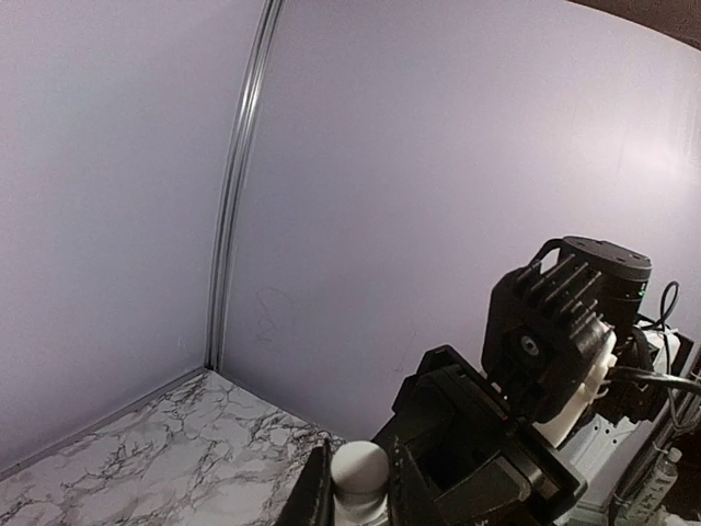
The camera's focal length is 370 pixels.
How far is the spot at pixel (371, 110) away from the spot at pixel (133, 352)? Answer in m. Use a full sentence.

The Euclidean distance from the spot at pixel (371, 110) to the spot at pixel (133, 352) measures 0.658 m.

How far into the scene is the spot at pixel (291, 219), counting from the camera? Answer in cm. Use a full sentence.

In camera coordinates, the spot at pixel (291, 219) has a depth of 73.6 cm.

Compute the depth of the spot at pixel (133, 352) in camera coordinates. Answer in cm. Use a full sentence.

The spot at pixel (133, 352) sits 63.4 cm from the camera.

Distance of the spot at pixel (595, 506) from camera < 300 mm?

No

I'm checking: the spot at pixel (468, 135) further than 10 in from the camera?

Yes

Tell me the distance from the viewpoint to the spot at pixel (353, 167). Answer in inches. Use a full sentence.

From the lens, the spot at pixel (353, 167) is about 26.3 in away.

